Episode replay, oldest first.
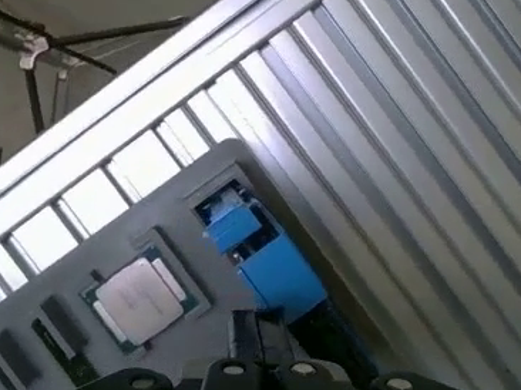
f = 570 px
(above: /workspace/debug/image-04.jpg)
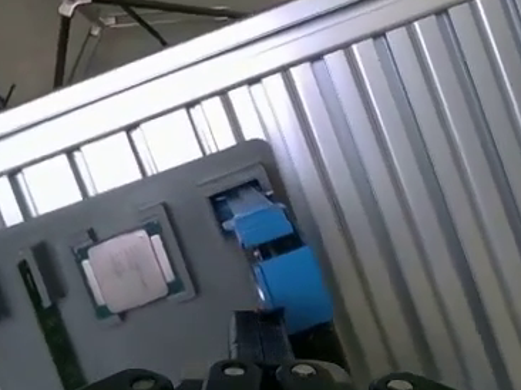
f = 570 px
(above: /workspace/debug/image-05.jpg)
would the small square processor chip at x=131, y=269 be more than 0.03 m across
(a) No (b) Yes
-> (b)
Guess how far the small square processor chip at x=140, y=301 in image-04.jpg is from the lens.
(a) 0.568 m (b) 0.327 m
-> (b)
